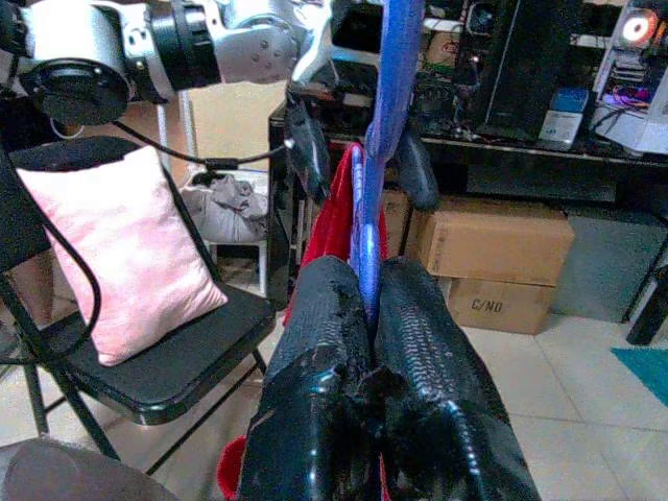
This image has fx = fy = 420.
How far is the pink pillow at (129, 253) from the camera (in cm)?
81.7
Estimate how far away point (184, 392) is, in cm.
75.0
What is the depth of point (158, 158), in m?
0.876
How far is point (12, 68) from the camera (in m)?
0.277
